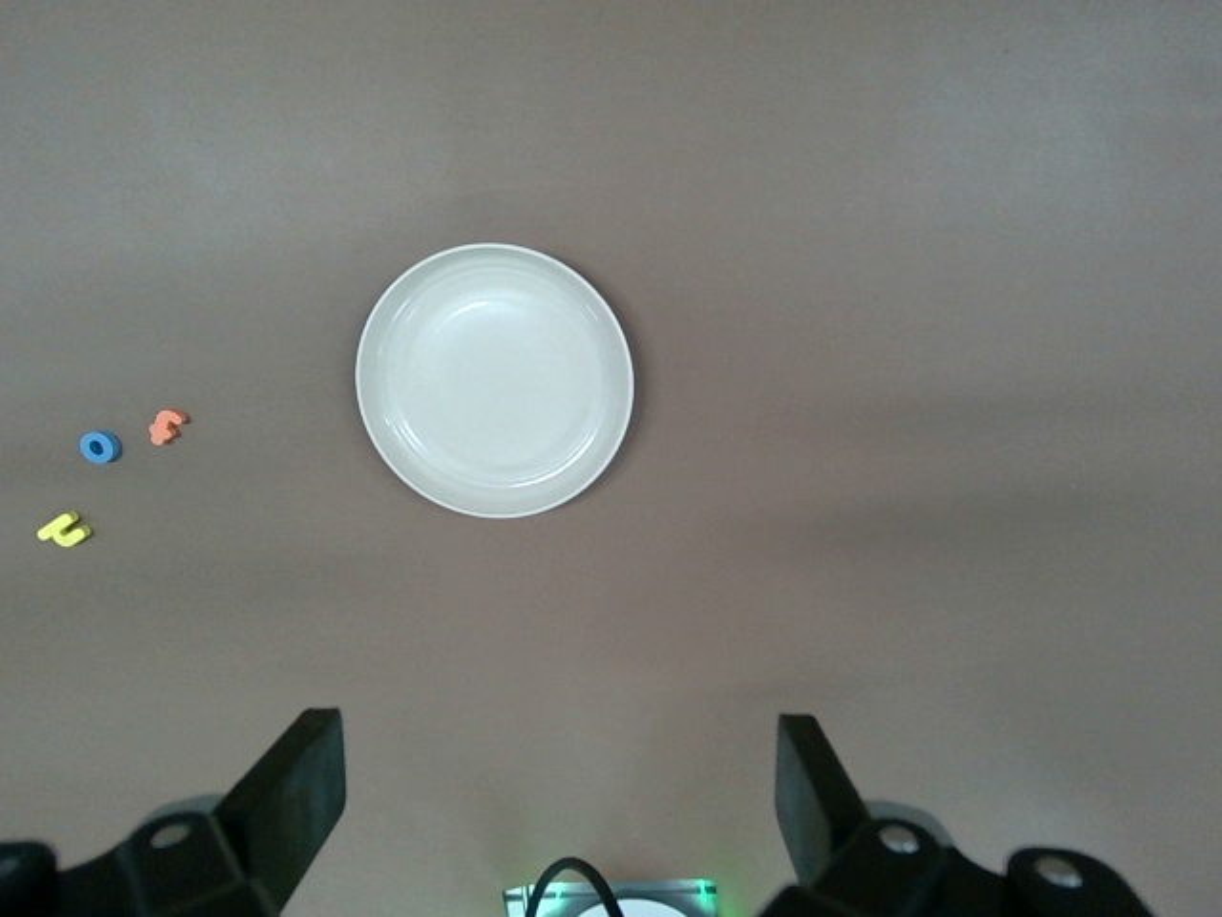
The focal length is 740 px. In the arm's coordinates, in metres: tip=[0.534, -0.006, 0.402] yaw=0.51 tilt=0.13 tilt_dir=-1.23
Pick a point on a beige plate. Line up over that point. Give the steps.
Beige plate: at (497, 379)
Where the gripper would land: (606, 413)
Error right in the picture ≈ -0.081 m
Error up in the picture ≈ 0.025 m
Picture right, in the arm's axes = (cos(yaw), sin(yaw)) = (cos(0.51), sin(0.51)) = (0.873, 0.488)
Picture up, in the arm's axes = (-sin(yaw), cos(yaw)) = (-0.488, 0.873)
Move = error right × picture right + error up × picture up = -0.081 × (0.873, 0.488) + 0.025 × (-0.488, 0.873) = (-0.083, -0.018) m
Target = tip + move = (0.534, -0.006) + (-0.083, -0.018) = (0.451, -0.024) m
Distance to move = √((-0.083)² + (-0.018)²) = 0.085 m
Lined up already (within 0.02 m)? 0.085 ≥ 0.02, so no
